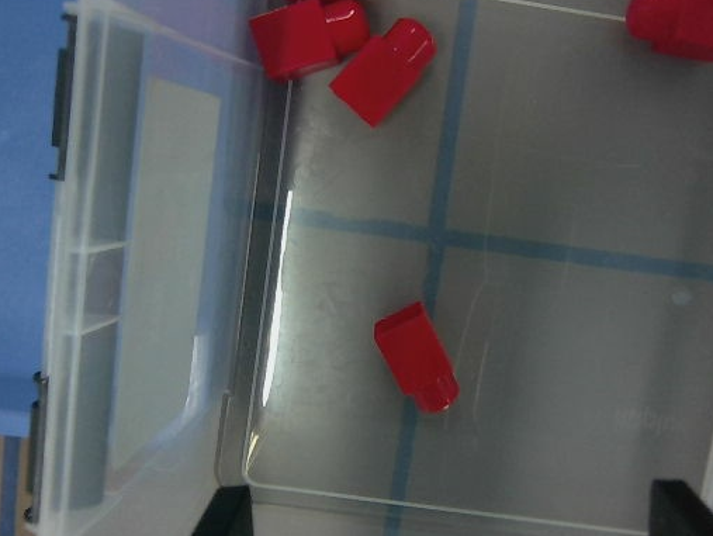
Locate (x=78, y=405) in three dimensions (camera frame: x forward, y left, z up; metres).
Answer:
(0.217, 0.090, -0.045)

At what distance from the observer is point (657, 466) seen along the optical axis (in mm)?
380

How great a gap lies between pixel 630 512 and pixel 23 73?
42.8 centimetres

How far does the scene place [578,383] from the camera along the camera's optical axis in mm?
375

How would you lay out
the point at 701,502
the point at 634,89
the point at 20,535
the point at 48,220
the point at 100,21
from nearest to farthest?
the point at 701,502
the point at 100,21
the point at 634,89
the point at 48,220
the point at 20,535

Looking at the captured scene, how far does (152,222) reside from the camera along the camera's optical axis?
24.8 centimetres

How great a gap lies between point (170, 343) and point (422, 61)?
18.1 cm

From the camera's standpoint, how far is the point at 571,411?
378 millimetres

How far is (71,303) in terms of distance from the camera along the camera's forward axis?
0.211 meters

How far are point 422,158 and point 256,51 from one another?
0.336 feet

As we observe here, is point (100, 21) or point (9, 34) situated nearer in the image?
point (100, 21)

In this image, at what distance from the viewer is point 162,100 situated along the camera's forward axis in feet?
0.785

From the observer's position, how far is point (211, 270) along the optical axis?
0.322 m

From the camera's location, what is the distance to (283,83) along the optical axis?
34.7cm

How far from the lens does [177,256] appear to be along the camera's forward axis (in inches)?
10.88

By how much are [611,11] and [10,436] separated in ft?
1.363

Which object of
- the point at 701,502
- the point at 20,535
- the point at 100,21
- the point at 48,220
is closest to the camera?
the point at 701,502

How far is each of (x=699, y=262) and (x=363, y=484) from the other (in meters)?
0.234

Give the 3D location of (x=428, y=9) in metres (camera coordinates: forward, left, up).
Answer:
(0.341, -0.038, 0.136)

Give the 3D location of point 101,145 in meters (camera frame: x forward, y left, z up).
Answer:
(0.206, 0.078, 0.038)

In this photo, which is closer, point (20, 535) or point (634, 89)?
point (634, 89)

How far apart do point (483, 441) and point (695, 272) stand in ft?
0.513

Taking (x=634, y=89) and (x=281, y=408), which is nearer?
(x=634, y=89)
